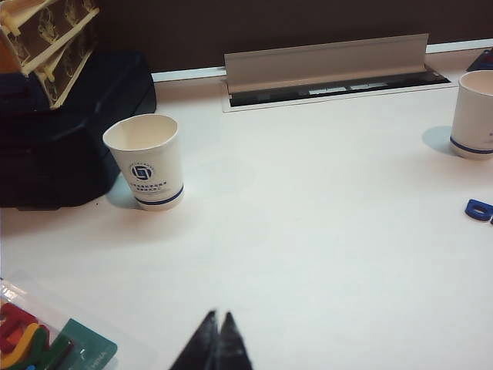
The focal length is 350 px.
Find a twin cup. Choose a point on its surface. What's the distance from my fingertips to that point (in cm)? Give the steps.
Where the fingertips would meet: pixel (218, 326), depth ≈ 9.5 cm
Twin cup: pixel (146, 162), depth ≈ 33.4 cm
Ahead = object depth - fingertip depth = 33.4 - 9.5 = 23.9 cm
Right of the fingertips ≈ -9.2 cm
Down from the fingertips ≈ -6.0 cm
Straight-line distance = √(ahead² + right² + down²) = √(23.9² + (-9.2)² + (-6.0)²) = 26.3 cm
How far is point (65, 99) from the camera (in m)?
0.409
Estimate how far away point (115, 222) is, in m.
0.373
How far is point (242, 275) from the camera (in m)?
0.309
